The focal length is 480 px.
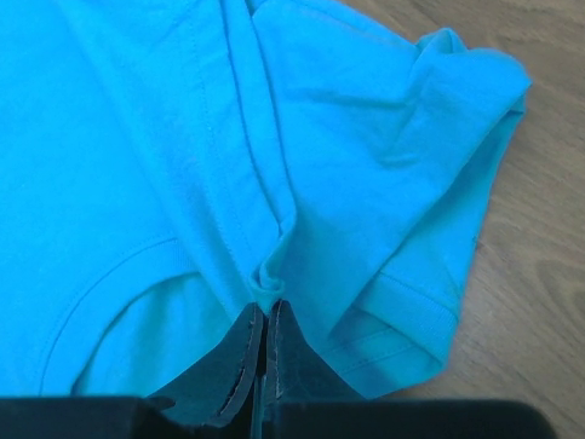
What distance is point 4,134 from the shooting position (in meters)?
0.216

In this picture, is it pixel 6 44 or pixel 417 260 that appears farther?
pixel 6 44

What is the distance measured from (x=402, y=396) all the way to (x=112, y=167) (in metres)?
0.153

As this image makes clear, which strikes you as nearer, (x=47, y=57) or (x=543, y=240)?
(x=543, y=240)

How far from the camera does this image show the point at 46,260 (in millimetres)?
206

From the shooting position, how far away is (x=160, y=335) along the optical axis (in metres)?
0.199

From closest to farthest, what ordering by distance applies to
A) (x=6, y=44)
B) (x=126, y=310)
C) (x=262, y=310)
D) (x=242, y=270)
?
(x=262, y=310) → (x=242, y=270) → (x=126, y=310) → (x=6, y=44)

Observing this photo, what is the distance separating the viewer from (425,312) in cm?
17.5

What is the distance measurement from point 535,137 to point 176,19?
150mm

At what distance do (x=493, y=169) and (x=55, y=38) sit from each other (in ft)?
0.644

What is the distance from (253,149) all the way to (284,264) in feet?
0.154

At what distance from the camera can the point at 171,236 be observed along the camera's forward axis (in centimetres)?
19.9

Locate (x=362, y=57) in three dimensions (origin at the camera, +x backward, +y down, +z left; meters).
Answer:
(-0.188, -0.062, -0.027)

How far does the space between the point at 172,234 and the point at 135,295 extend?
0.030 metres

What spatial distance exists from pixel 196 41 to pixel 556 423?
20.2cm

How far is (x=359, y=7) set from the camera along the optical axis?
0.200 metres

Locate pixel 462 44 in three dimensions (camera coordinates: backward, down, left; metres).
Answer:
(-0.186, -0.066, -0.064)

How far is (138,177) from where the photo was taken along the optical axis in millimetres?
205

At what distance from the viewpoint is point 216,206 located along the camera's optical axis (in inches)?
7.37

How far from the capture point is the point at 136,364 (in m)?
0.198

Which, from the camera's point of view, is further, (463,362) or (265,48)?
(265,48)

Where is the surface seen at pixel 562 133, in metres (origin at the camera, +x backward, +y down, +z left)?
(-0.183, -0.032, -0.102)

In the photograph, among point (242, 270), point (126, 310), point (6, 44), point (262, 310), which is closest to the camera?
point (262, 310)
